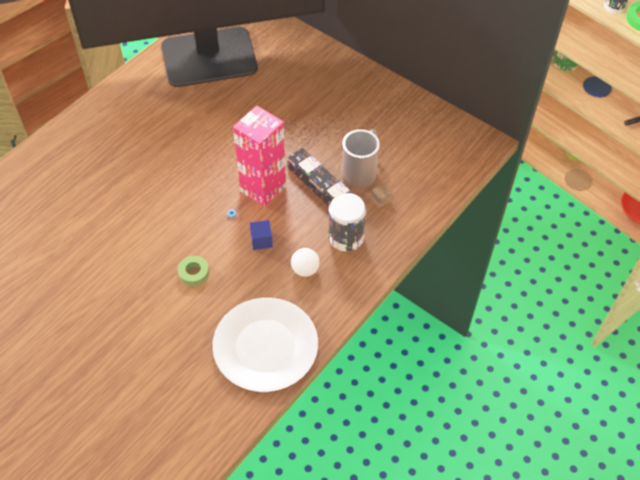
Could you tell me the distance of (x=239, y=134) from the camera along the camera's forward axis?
1.745m

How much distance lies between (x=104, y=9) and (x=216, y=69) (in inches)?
11.76

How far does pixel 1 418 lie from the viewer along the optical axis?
1611mm

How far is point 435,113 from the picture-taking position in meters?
2.048

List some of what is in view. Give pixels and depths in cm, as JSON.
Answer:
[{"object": "cube", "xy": [261, 235], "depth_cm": 179.6}]

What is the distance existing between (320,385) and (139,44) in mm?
1656

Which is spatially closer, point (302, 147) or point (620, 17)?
point (302, 147)

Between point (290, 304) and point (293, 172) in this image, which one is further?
point (293, 172)

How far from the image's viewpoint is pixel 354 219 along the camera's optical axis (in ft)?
5.701

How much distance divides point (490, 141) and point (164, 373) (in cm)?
90.2

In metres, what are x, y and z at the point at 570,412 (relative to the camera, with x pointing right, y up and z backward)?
(0.752, -0.518, -2.623)

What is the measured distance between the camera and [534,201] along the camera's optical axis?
3.072 m

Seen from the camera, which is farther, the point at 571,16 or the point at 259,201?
the point at 571,16

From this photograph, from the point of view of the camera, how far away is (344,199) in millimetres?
1765

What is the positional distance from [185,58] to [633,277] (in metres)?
1.339

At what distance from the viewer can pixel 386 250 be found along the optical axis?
182.8 centimetres

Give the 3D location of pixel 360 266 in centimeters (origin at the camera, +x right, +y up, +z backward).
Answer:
(8.4, -5.5, -180.5)

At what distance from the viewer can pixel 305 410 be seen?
8.600 feet
